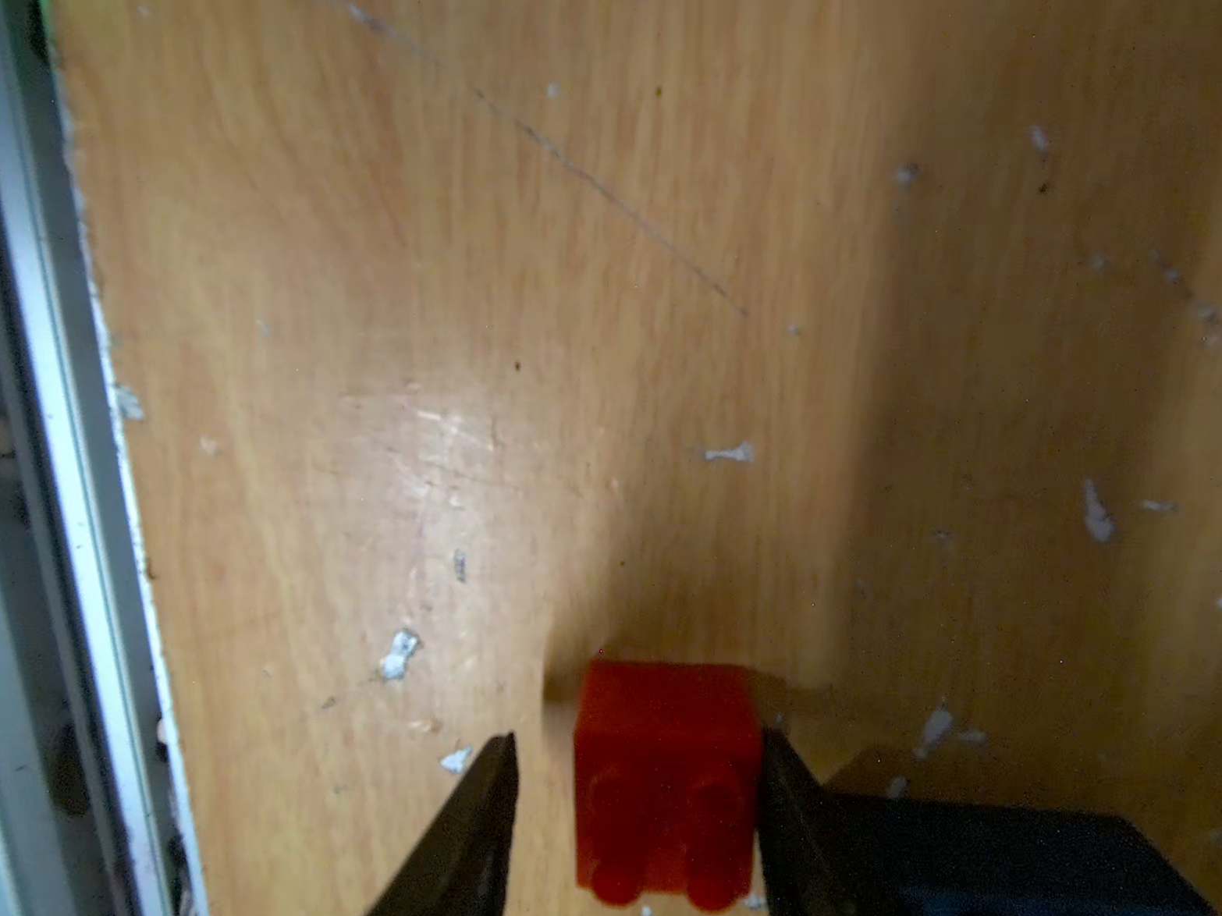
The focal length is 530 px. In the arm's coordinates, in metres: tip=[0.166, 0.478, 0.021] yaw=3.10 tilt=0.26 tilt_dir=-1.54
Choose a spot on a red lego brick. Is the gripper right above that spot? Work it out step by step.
Red lego brick: pixel (665, 753)
Spot straight below the gripper: (623, 763)
Gap right in the image: about 0.007 m
Gap up in the image: about 0.005 m
Image right, in the arm's axes = (cos(yaw), sin(yaw)) = (cos(3.10), sin(3.10)) = (-0.999, 0.042)
Image up, in the arm's axes = (-sin(yaw), cos(yaw)) = (-0.042, -0.999)
Move = gap right * image right + gap up * image up = 0.007 * (-0.999, 0.042) + 0.005 * (-0.042, -0.999) = (-0.007, -0.005) m
New position = tip + move = (0.166, 0.478) + (-0.007, -0.005) = (0.159, 0.473) m
Distance to move = sqrt((-0.007)^2 + (-0.005)^2) = 0.009 m
Lined up (within 0.02 m)? 0.009 < 0.02, so yes
